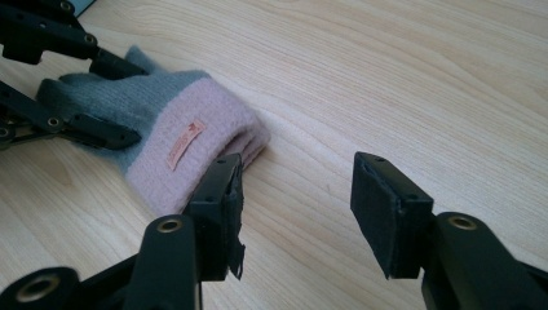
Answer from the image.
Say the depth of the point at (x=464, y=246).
6.0 cm
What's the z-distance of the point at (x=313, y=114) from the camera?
20.2 cm
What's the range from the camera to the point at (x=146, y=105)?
18.6 cm
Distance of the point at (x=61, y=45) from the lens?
17.9 cm
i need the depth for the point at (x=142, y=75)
20.5 cm
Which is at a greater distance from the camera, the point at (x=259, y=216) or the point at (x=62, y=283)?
the point at (x=259, y=216)
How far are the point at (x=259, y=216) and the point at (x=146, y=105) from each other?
10.4 cm
